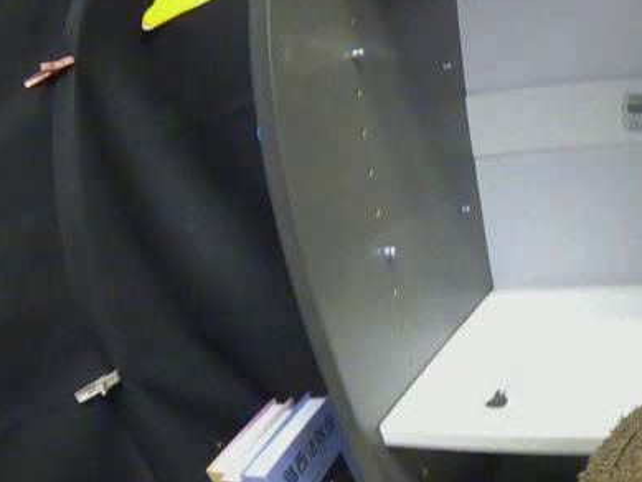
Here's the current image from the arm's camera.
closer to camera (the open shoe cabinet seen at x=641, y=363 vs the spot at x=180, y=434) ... the open shoe cabinet seen at x=641, y=363
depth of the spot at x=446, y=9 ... 49.1 cm
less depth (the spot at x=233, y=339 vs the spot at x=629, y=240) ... the spot at x=629, y=240
